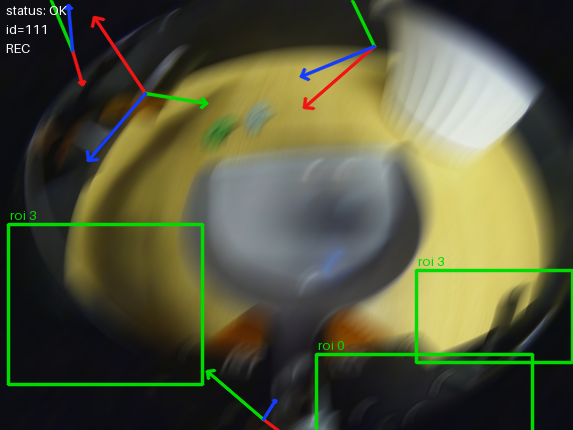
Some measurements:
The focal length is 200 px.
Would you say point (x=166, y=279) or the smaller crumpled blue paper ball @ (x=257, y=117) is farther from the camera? the smaller crumpled blue paper ball @ (x=257, y=117)
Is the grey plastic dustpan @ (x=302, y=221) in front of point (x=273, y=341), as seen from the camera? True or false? false
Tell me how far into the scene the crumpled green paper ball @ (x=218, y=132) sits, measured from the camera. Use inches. 7.8 inches
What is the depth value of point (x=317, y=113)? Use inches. 8.3 inches
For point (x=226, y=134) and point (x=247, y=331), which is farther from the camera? point (x=226, y=134)
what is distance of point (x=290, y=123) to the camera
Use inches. 8.3 inches
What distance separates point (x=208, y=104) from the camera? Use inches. 10.0 inches
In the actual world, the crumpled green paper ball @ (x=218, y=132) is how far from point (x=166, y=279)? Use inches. 7.4 inches
